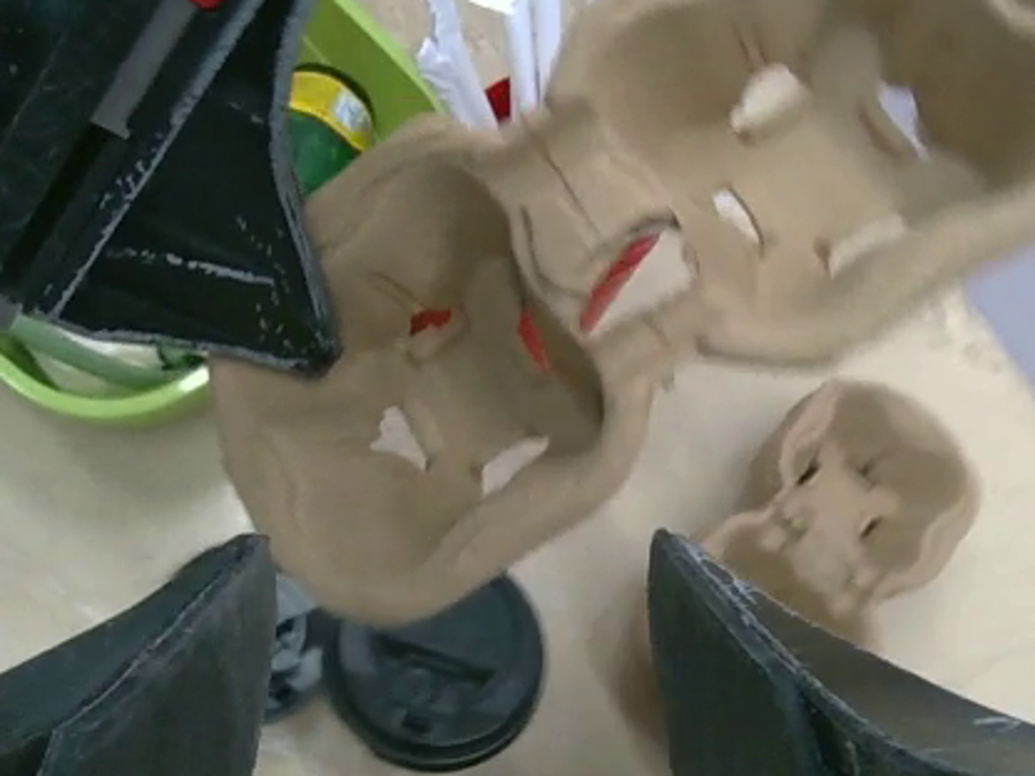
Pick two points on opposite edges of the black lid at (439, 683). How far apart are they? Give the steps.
Physical size ≈ 8.2 cm
Edge pixels: (337, 710), (544, 657)
Size in pixels = √((544 - 337)² + (710 - 657)²) = 214 px
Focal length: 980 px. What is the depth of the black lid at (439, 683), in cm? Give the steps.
Distance from the camera = focal length · physical size / size in pixels = 980 · 8.2 / 214 = 37.6 cm
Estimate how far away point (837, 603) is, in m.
0.49
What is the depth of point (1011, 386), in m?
0.64
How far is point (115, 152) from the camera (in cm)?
18.2
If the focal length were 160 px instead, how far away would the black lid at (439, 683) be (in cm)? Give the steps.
Distance from the camera = focal length · physical size / size in pixels = 160 · 8.2 / 214 = 6.1 cm
